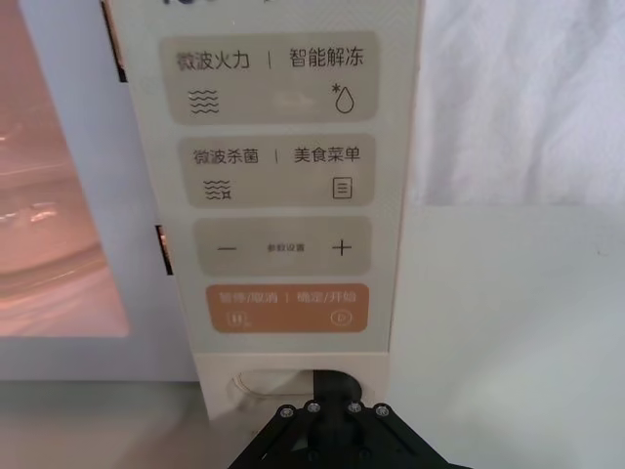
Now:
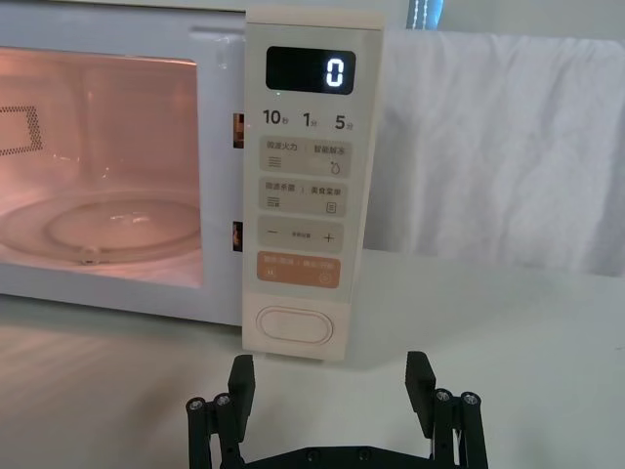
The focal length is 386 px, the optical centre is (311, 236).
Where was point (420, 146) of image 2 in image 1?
[424, 59]
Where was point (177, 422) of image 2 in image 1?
out of view
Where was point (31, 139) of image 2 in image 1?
out of view
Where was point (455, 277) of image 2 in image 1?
[492, 233]
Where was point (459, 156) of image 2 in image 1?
[477, 68]
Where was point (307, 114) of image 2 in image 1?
out of view
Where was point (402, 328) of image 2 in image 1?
[448, 332]
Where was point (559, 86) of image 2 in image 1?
out of view
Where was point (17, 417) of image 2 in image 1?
out of view
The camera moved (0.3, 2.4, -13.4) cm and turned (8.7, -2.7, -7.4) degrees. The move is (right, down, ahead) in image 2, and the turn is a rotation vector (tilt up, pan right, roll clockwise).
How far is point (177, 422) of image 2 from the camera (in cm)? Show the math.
Same point in image 1: out of view, so can't triangulate
Depth by eye: about 24.9 cm
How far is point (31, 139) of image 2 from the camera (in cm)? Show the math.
Same point in image 1: out of view, so can't triangulate
Depth by eye: about 47.4 cm
